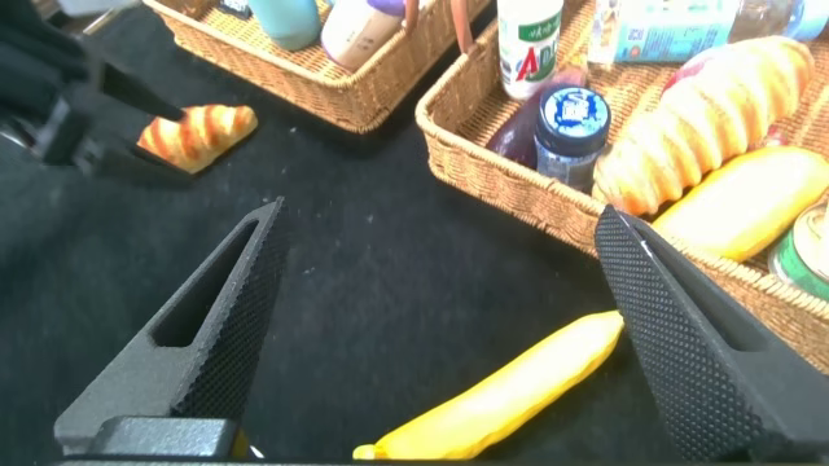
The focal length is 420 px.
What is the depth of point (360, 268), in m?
0.375
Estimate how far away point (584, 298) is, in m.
0.317
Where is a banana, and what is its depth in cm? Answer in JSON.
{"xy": [504, 401], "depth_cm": 26.8}
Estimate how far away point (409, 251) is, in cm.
37.0
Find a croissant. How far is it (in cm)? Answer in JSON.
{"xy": [196, 133], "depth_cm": 45.2}
